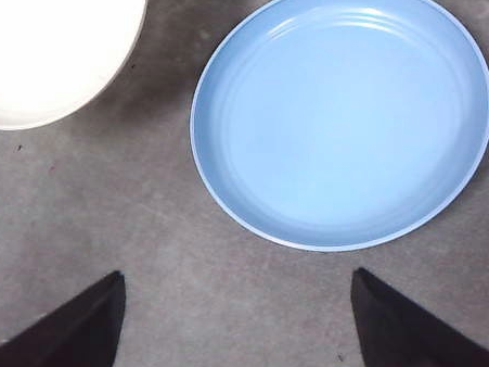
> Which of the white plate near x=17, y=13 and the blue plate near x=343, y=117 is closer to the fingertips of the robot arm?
The blue plate
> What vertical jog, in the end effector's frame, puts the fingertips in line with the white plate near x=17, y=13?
4.7 cm up
